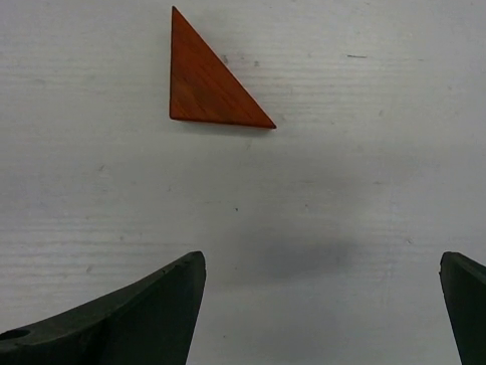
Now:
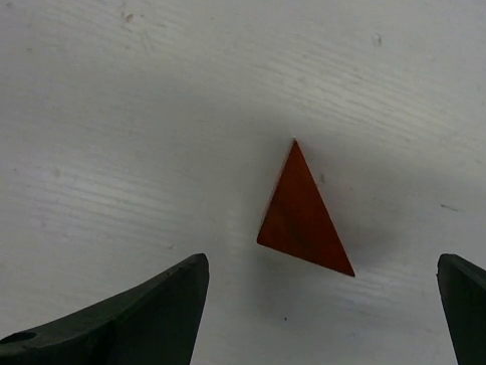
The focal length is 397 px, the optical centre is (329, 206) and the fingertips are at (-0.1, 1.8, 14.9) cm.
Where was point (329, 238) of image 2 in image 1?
[241, 98]
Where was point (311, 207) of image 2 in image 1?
[213, 71]
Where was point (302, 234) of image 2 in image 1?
[212, 98]
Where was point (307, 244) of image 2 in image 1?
[221, 108]
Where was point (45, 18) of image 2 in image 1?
out of view
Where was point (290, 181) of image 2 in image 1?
[183, 48]
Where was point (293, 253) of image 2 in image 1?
[208, 120]
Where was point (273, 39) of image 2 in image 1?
out of view
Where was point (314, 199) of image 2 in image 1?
[213, 62]
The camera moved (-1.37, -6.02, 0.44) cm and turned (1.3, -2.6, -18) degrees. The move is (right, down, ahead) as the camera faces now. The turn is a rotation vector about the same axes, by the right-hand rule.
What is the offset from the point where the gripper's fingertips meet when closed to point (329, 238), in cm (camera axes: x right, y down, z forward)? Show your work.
Match in image 1: (241, 98)
Lens distortion: small
With the camera's turn undone = (241, 98) rotated by (-1.3, 2.6, 18) degrees = (296, 89)
Disparity in y = 89 − 238 = -149 px
Pixels from centre = 89 − 206 = -117 px
Depth = (focal length × move down − pixels from centre × move ahead) / disparity = (397 × (-6.02) − (-117) × 0.44) / (-149) = (-2389.94 − (-51.48)) / (-149) = -2338.46 / (-149) = 15.7 cm
Right of the camera = (x − centre x) × depth / focal length = (329 − 329) × 15.7 / 397 = 0.0 cm
Down from the camera = (y − centre y) × depth / focal length = (238 − 206) × 15.7 / 397 = 1.3 cm
From the fingertips = (right, down, depth) − fingertips = (0.0, 1.3, 15.7) − (-0.1, 1.8, 14.9) = (0.1, -0.5, 0.8) cm
Would the fingertips close on that exact spot? maybe
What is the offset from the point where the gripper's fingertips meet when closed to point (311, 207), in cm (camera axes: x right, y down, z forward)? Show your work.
Match in image 1: (213, 71)
Lens distortion: small
With the camera's turn undone = (213, 71) rotated by (-1.3, 2.6, 18) degrees = (278, 56)
Disparity in y = 56 − 207 = -151 px
Pixels from centre = 56 − 206 = -150 px
Depth = (focal length × move down − pixels from centre × move ahead) / disparity = (397 × (-6.02) − (-150) × 0.44) / (-151) = (-2389.94 − (-66)) / (-151) = -2323.94 / (-151) = 15.4 cm
Right of the camera = (x − centre x) × depth / focal length = (311 − 329) × 15.4 / 397 = -0.7 cm
Down from the camera = (y − centre y) × depth / focal length = (207 − 206) × 15.4 / 397 = 0.0 cm
From the fingertips = (right, down, depth) − fingertips = (-0.7, 0.0, 15.4) − (-0.1, 1.8, 14.9) = (-0.6, -1.8, 0.5) cm
Would the fingertips close on that exact spot? no
